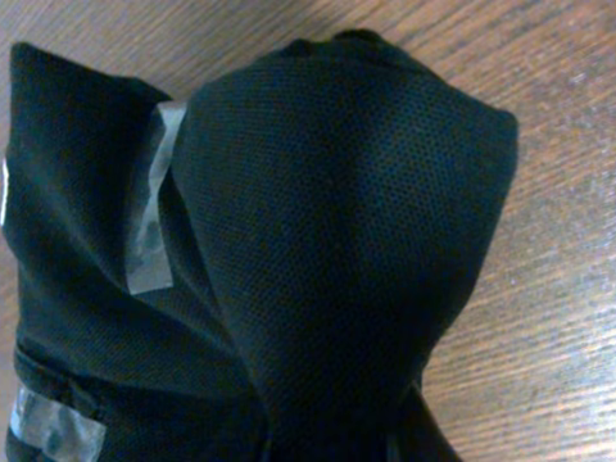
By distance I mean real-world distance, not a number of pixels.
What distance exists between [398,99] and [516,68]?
0.050 metres

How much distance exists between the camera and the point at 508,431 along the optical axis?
10.9cm

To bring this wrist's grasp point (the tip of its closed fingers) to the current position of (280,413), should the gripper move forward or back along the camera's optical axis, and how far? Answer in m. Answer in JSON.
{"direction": "back", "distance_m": 0.028}

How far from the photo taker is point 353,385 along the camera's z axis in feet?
0.228

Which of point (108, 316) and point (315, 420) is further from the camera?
point (108, 316)

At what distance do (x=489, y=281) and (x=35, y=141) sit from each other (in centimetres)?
12.0

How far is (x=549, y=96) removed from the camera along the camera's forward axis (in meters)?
0.097

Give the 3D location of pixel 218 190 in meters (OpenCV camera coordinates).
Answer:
(-0.016, -0.007, 0.076)

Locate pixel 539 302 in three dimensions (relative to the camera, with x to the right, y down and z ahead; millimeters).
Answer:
(58, 18, 103)

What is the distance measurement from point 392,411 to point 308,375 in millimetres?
15

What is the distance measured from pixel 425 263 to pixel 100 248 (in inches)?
3.11

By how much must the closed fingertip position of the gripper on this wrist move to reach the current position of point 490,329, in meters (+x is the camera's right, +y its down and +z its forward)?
(0.047, -0.009, 0.013)

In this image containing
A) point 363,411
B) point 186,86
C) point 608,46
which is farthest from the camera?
point 186,86

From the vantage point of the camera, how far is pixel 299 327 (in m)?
0.070

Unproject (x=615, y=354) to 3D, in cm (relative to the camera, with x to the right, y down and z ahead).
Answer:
(7.3, 2.9, 9.8)

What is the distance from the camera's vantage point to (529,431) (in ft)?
0.350

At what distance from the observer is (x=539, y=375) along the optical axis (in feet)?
0.342

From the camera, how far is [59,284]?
113mm

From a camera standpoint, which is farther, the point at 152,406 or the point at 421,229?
the point at 152,406

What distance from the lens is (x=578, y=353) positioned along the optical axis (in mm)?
101

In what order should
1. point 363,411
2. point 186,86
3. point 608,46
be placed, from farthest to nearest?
point 186,86
point 608,46
point 363,411

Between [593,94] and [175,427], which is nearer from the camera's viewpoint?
[593,94]

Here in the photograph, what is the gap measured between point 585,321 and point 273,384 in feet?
0.257

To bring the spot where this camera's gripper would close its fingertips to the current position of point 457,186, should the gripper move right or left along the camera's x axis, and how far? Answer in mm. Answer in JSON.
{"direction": "right", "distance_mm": 25}

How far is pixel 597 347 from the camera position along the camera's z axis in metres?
0.099

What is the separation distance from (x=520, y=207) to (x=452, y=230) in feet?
0.133

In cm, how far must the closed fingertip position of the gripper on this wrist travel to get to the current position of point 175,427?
5.0
